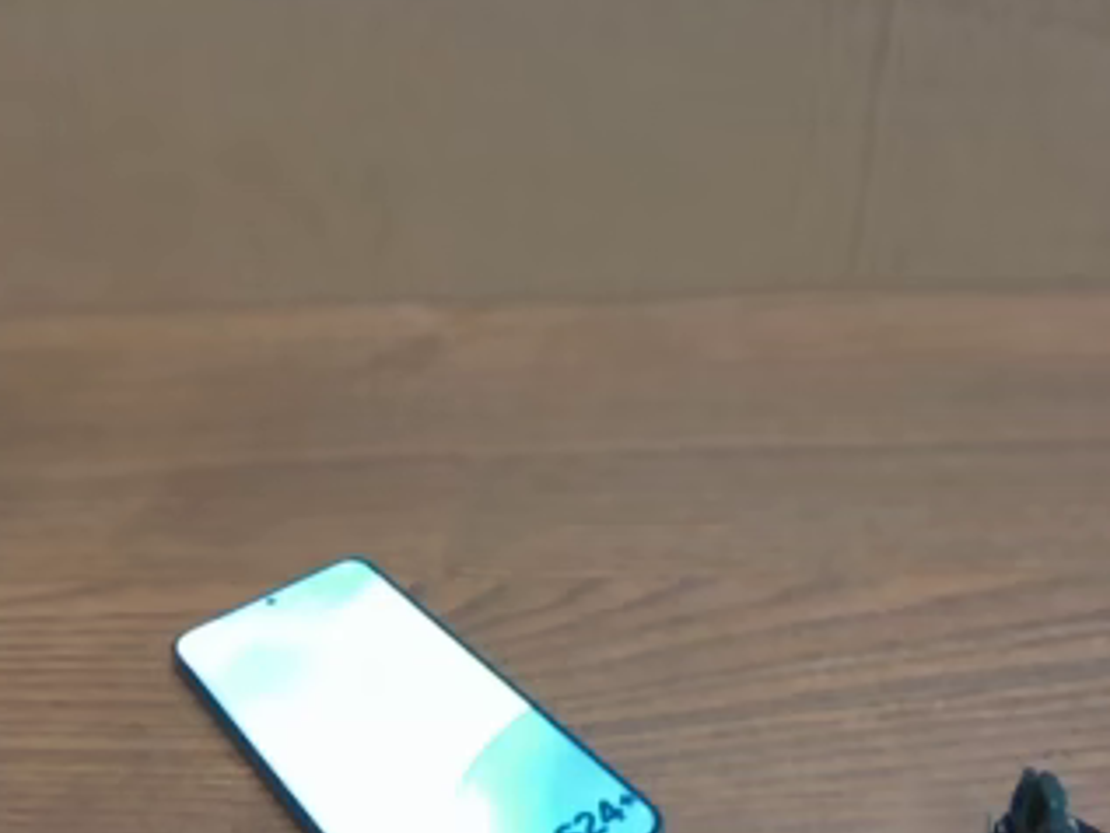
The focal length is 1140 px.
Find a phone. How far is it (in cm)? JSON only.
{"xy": [474, 820], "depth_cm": 30.0}
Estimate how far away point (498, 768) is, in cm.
31.5
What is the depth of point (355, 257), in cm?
61.4
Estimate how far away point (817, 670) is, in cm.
35.5
